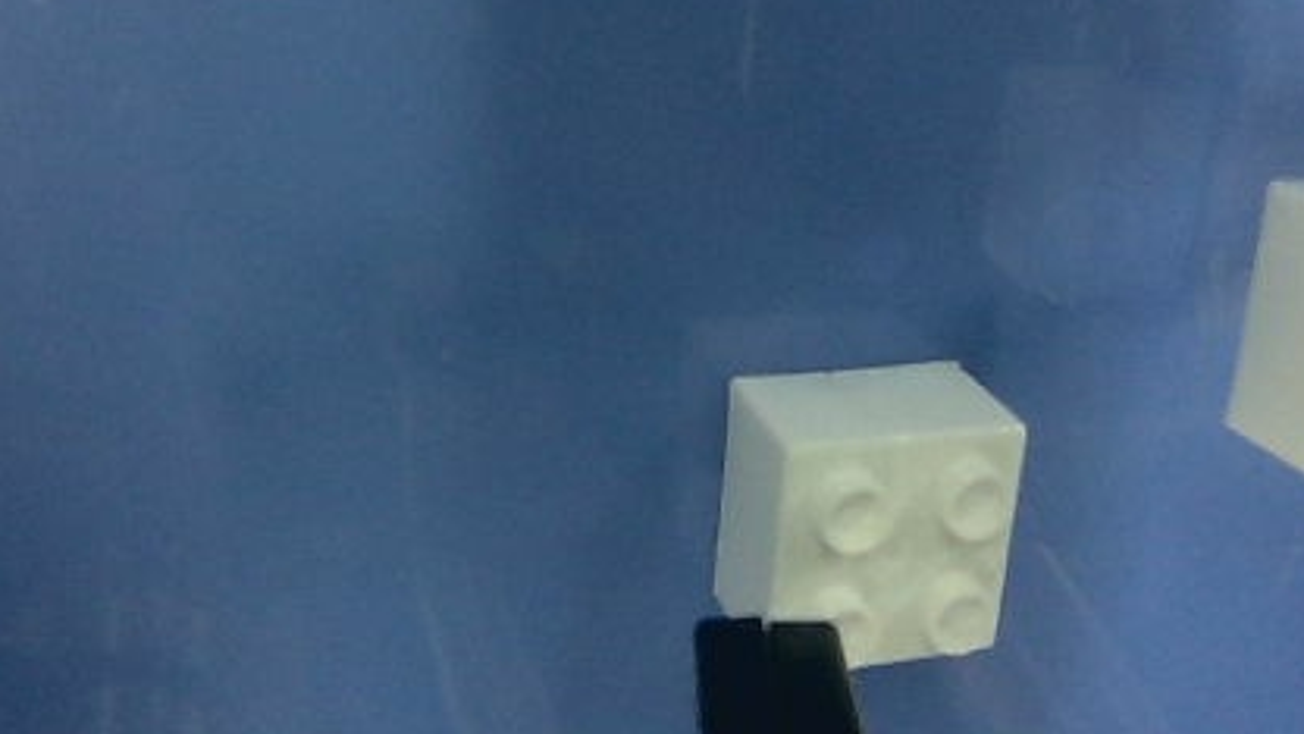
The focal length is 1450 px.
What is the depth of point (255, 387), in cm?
16.8
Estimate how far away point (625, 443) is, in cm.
18.4
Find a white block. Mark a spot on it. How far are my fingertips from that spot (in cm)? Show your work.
Where the fingertips would meet: at (763, 712), depth ≈ 16.0 cm
White block: at (869, 500), depth ≈ 17.2 cm
Ahead = object depth - fingertip depth = 17.2 - 16.0 = 1.2 cm
Right of the fingertips ≈ 1.4 cm
Down from the fingertips ≈ -2.1 cm
Distance = √(ahead² + right² + down²) = √(1.2² + 1.4² + (-2.1)²) = 2.8 cm
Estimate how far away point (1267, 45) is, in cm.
19.5
